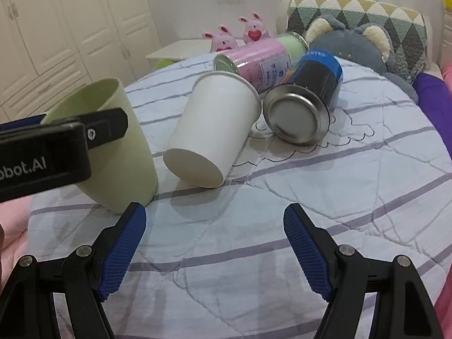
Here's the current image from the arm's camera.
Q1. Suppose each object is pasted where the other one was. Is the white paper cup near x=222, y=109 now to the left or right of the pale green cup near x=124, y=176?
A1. left

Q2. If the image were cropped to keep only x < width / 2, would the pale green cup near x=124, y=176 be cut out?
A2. no

